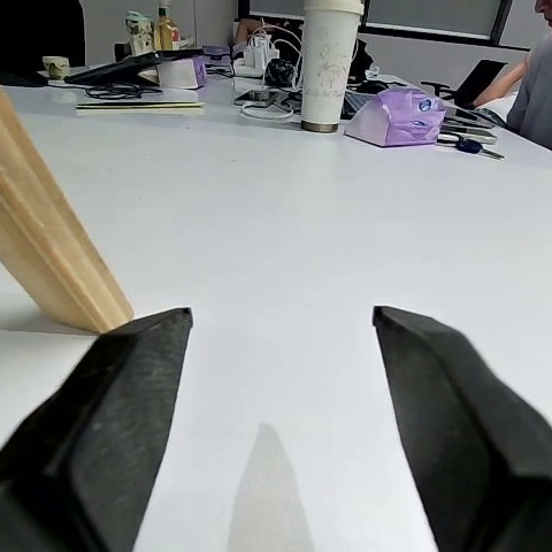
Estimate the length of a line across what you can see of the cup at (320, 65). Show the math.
Actual span ≈ 6.9 cm
Edge pixels: (303, 64), (350, 67)
Span in the image = √((350 - 303)² + (67 - 64)²) = 47 px
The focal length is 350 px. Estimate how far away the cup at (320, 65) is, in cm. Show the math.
Distance from the camera = focal length × actual span / span in the image = 350 × 6.9 / 47 = 51.4 cm
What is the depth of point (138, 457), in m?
0.07
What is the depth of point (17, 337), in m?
0.17
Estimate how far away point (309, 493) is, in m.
0.12
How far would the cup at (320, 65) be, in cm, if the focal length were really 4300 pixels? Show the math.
Distance from the camera = focal length × actual span / span in the image = 4300 × 6.9 / 47 = 631.3 cm
